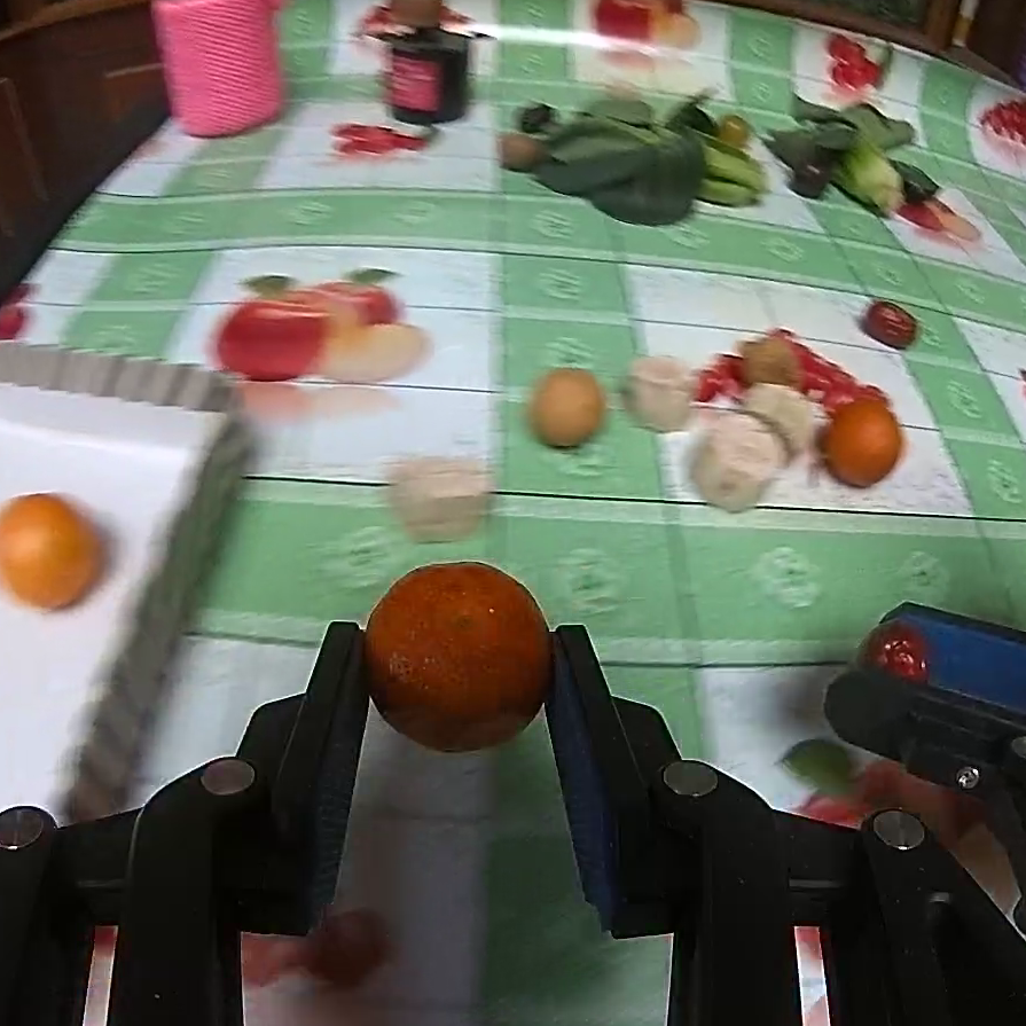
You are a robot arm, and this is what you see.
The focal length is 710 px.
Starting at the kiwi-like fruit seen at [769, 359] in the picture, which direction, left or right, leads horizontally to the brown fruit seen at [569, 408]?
left
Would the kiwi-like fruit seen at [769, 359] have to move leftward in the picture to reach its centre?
yes
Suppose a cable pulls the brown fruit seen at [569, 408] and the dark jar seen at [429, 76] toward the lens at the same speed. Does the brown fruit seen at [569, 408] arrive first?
yes
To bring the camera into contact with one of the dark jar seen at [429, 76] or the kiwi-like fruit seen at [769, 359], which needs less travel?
the kiwi-like fruit
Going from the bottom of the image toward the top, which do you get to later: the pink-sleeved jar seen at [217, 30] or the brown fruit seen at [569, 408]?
the pink-sleeved jar
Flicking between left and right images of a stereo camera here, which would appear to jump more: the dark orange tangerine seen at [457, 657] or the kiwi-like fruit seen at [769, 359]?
the dark orange tangerine
